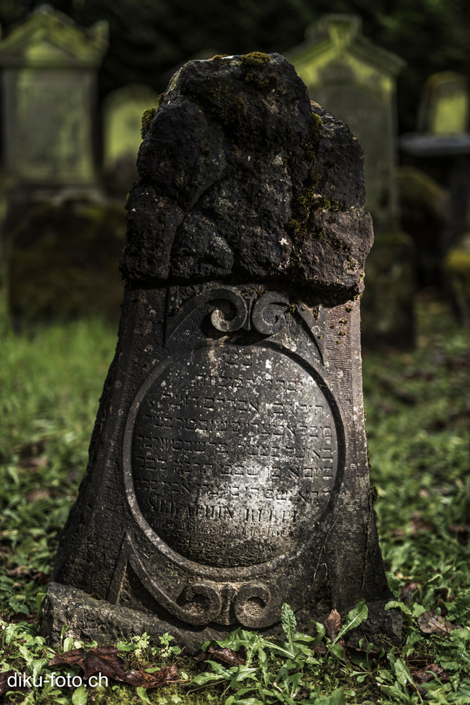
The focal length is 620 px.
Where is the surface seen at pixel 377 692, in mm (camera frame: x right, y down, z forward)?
(455, 1087, 1981)

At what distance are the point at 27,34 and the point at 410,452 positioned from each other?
733cm

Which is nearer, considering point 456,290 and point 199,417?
point 199,417

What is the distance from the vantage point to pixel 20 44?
8.13 meters

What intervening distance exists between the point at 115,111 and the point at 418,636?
9957mm

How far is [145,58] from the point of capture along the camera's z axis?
14.4 metres

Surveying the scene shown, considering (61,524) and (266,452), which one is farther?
(61,524)

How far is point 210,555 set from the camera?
2154 millimetres

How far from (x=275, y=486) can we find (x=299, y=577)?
0.33m

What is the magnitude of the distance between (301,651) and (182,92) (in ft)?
6.38

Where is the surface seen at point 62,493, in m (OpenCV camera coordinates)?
(-0.92, 0.75, 3.31)

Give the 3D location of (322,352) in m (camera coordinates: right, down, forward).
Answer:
(0.31, 0.00, 2.21)

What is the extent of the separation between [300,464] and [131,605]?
0.76 metres

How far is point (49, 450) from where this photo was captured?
3.72 m

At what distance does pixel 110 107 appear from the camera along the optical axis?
10344 mm

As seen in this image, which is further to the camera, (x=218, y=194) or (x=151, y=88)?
(x=151, y=88)

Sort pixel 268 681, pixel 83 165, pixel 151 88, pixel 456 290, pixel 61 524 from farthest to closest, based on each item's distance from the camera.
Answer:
pixel 151 88 → pixel 83 165 → pixel 456 290 → pixel 61 524 → pixel 268 681

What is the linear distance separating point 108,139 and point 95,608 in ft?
32.1

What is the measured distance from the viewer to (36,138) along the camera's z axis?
8766 mm

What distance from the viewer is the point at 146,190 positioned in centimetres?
214

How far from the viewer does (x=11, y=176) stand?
892 centimetres

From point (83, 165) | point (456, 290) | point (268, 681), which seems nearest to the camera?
point (268, 681)

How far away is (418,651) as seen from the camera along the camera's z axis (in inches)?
84.8
